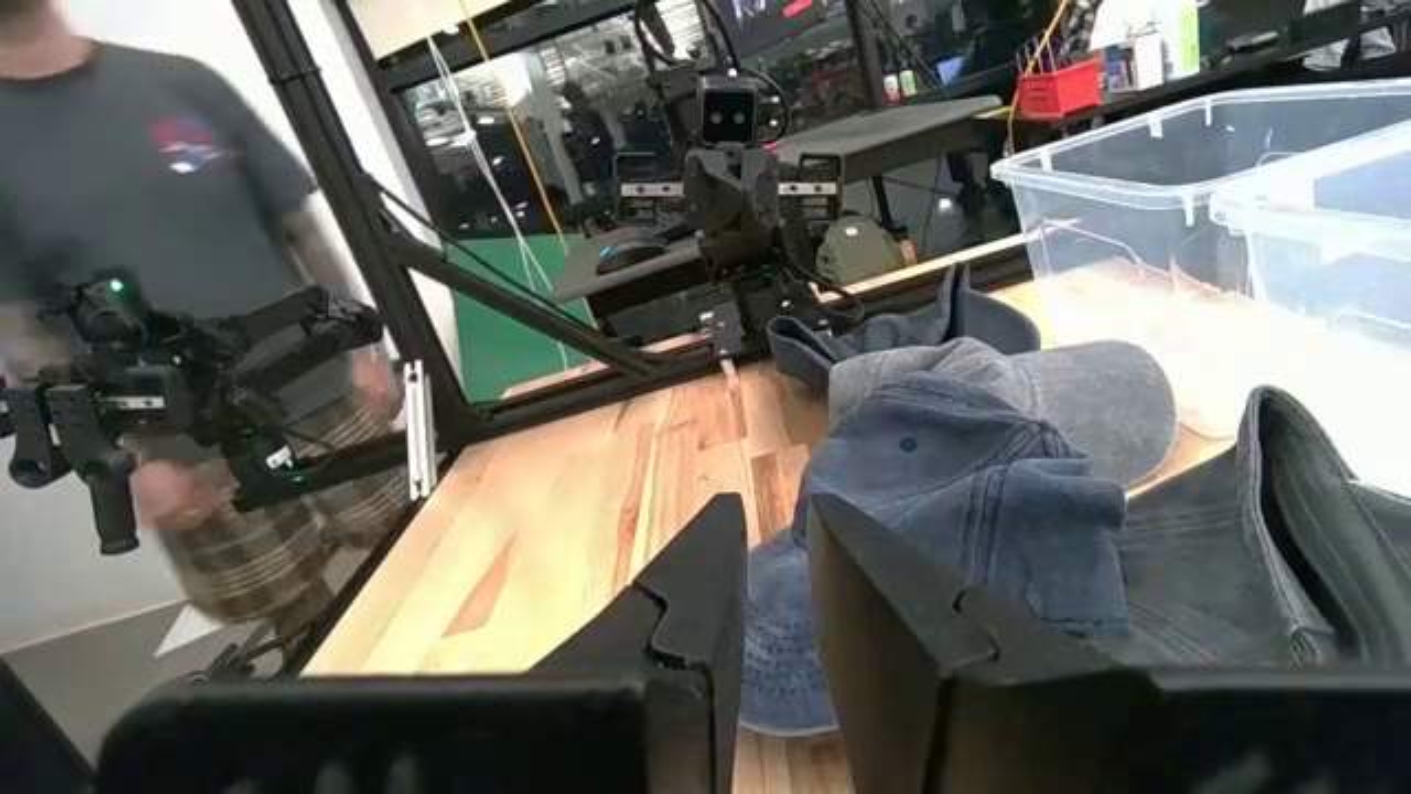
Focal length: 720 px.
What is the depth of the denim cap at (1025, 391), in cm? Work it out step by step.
Physical size ≈ 19.2 cm
Edge pixels: (860, 355), (1179, 425)
Size in the image = √((1179 − 860)² + (425 − 355)²) = 327 px
Distance from the camera = focal length × physical size / size in the image = 720 × 19.2 / 327 = 42.3 cm
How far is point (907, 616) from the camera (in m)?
0.067
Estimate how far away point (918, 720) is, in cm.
6.5
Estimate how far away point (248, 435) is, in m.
0.808
